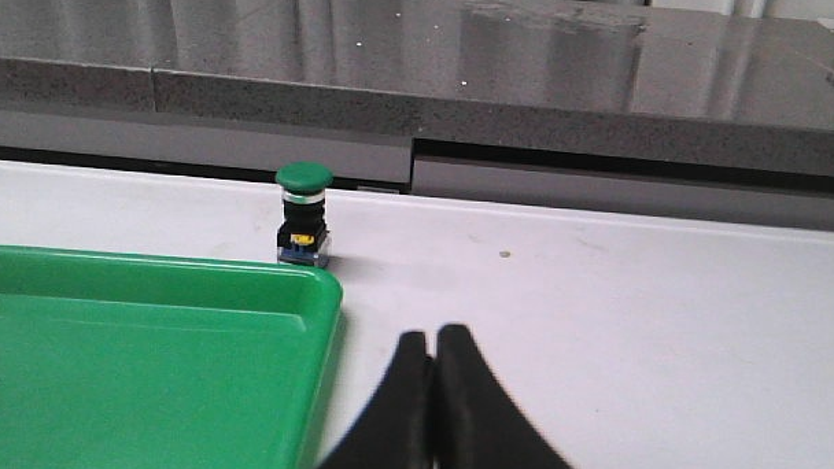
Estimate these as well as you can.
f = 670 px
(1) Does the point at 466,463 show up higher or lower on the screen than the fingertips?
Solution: Lower
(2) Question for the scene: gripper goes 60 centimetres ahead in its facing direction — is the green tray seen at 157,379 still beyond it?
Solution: No
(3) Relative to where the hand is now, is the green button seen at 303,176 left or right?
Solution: left
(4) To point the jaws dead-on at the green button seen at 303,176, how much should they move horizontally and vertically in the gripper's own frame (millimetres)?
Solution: 90 left, 80 down
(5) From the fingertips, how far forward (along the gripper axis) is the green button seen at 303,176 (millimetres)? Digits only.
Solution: 345
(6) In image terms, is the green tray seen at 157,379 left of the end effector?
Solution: Yes
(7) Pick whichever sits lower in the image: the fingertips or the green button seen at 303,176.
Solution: The fingertips
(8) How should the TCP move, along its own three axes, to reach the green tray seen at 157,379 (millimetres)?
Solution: 158 left, 162 down, 228 forward
